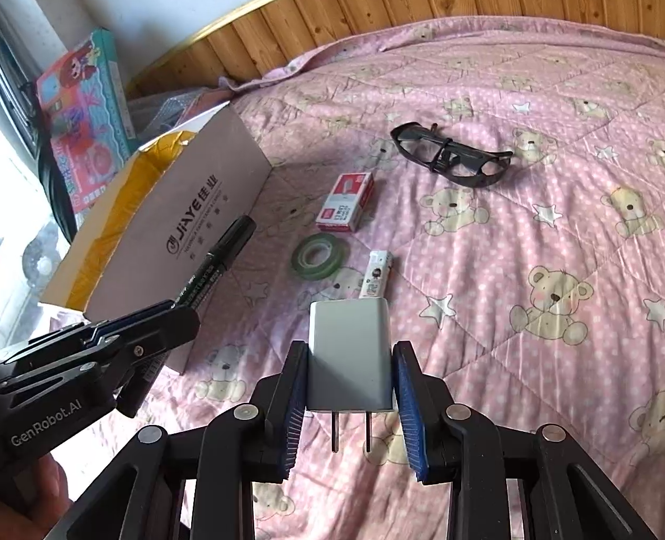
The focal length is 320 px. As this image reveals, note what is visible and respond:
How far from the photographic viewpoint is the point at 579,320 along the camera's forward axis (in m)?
0.17

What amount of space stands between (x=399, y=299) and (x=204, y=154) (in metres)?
0.26

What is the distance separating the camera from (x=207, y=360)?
0.938 feet

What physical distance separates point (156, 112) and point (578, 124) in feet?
3.03

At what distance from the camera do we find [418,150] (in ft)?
1.11

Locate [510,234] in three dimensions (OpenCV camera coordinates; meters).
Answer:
(0.146, -0.029, 0.236)

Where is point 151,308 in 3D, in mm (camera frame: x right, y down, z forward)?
(-101, 21, 159)

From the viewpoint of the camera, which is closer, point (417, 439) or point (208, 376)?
point (417, 439)

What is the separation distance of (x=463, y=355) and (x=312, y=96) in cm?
52.3

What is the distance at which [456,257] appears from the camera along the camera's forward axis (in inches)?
9.58

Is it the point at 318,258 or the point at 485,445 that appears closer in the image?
the point at 485,445

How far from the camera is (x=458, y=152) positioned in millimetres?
283

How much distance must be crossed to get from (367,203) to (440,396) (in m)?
0.26

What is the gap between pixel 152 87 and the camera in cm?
81.3

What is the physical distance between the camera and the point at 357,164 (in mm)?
370

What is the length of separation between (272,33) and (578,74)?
2.127 ft

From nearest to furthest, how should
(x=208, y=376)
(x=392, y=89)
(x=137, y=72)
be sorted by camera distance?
(x=208, y=376), (x=392, y=89), (x=137, y=72)

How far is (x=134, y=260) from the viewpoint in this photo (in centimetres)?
24.8

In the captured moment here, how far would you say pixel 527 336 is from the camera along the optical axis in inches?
7.36

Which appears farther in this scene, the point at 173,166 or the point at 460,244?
the point at 173,166

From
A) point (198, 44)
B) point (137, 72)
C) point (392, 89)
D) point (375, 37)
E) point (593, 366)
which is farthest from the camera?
point (137, 72)

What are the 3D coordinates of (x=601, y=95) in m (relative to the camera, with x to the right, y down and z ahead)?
(0.367, -0.241, 0.278)

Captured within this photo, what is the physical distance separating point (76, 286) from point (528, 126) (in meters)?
0.63
